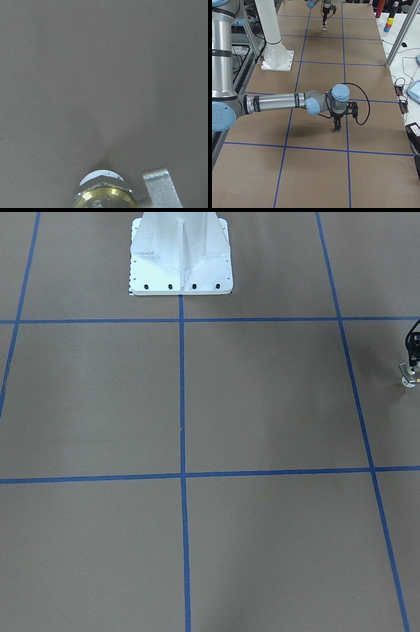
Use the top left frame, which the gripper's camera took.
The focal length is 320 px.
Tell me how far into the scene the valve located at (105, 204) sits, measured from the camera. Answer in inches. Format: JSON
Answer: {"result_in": 6.8}
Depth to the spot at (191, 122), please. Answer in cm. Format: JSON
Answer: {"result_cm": 22.4}
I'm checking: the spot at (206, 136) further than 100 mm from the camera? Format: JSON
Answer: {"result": true}
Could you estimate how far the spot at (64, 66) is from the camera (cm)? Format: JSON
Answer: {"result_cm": 21.4}
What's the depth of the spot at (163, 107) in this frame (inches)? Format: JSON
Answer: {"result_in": 8.7}
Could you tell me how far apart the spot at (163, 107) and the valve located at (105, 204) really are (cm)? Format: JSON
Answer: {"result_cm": 8.1}
